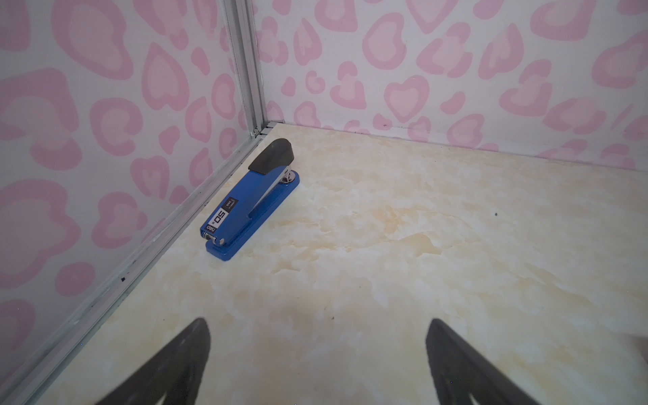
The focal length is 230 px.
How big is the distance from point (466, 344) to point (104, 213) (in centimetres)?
35.2

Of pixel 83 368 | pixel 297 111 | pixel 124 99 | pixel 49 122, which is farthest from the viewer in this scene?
pixel 297 111

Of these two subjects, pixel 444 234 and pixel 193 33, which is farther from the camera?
pixel 193 33

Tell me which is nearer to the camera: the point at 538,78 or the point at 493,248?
the point at 493,248

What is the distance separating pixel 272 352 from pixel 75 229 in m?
0.242

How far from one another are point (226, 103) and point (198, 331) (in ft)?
1.371

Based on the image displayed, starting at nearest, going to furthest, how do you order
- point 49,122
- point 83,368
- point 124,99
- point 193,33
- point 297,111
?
point 83,368 < point 49,122 < point 124,99 < point 193,33 < point 297,111

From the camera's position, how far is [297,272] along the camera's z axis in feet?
0.749

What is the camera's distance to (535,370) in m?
0.169

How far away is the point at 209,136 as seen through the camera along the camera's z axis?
397 mm

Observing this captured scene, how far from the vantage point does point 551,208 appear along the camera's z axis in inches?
11.23

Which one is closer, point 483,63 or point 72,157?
point 72,157

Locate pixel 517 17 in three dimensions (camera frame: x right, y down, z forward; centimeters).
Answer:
(27.4, -23.5, 30.7)

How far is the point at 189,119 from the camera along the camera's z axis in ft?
1.155

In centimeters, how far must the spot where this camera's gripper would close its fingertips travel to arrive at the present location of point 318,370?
10.2

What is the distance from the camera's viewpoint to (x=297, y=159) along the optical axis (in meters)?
0.369

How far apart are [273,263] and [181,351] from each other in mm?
161

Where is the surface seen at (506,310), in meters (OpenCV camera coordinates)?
(0.168, 0.090, 0.200)

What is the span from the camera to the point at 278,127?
17.61 inches

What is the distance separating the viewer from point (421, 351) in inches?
7.03

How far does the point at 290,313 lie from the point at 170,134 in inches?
11.40

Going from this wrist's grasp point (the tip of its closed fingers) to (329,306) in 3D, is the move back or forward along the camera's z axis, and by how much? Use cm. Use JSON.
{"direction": "forward", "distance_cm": 10.9}

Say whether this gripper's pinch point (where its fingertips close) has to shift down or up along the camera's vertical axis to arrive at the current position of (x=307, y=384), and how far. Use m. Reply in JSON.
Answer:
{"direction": "down", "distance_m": 0.074}

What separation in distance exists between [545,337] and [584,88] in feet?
1.188

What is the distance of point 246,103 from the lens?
1.518 ft

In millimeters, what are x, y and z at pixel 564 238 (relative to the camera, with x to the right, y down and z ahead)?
(277, 38, 253)

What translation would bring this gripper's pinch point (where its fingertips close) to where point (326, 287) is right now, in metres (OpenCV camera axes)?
(0.009, 0.026, 0.122)
